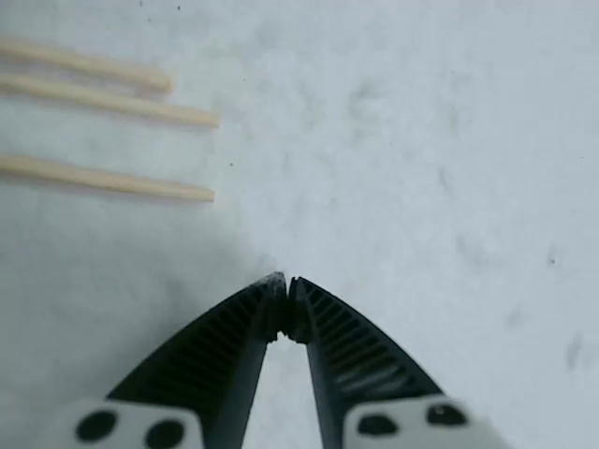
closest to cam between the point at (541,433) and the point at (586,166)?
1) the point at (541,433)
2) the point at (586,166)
1
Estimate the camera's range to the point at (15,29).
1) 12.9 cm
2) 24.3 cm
1
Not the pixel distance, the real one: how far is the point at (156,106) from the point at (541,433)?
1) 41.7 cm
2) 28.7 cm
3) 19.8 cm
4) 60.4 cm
3
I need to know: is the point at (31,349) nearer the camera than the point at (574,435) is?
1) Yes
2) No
1
